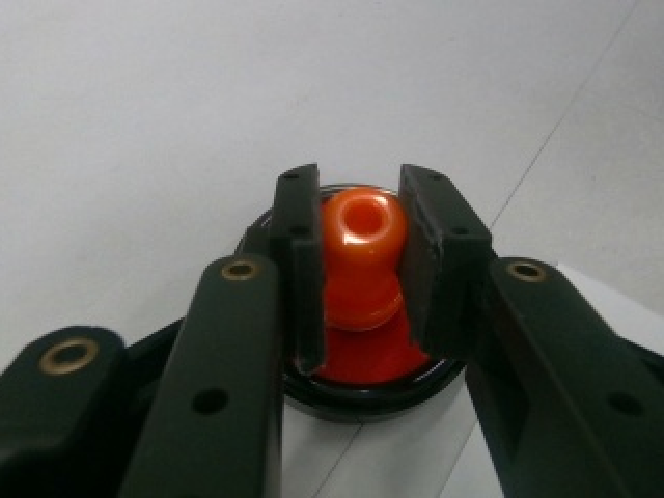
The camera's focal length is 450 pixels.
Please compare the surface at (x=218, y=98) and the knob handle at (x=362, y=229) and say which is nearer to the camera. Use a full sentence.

The surface at (x=218, y=98) and the knob handle at (x=362, y=229) differ in depth, and the closer of them is the knob handle at (x=362, y=229).

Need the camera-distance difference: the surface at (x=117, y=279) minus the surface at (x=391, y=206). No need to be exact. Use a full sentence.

Relative to the surface at (x=391, y=206), the surface at (x=117, y=279) is further back by 0.04m.

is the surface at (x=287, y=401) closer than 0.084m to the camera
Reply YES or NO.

NO

